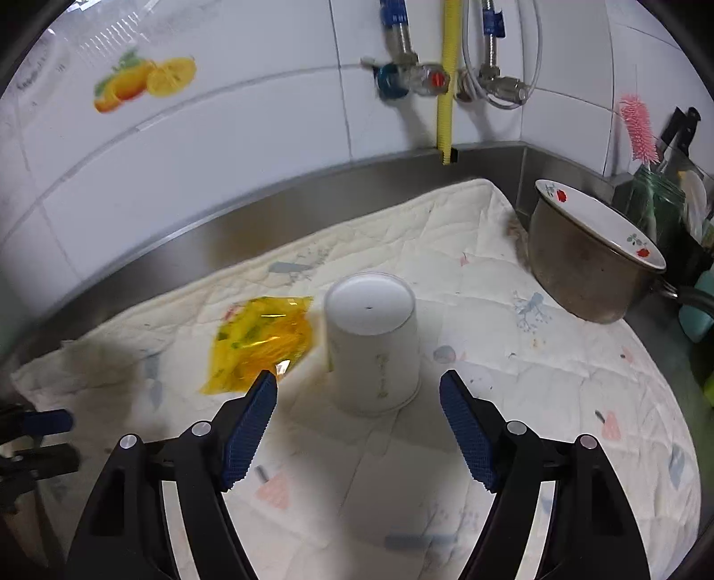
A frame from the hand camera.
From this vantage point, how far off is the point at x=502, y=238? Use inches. 12.9 in.
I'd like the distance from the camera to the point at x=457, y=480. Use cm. 14.7 cm.
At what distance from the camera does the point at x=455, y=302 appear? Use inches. 10.3 in.
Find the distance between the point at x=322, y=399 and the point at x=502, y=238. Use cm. 30.4 cm.
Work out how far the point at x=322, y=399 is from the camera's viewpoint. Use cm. 20.4 cm.
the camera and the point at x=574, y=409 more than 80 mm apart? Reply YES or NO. YES.
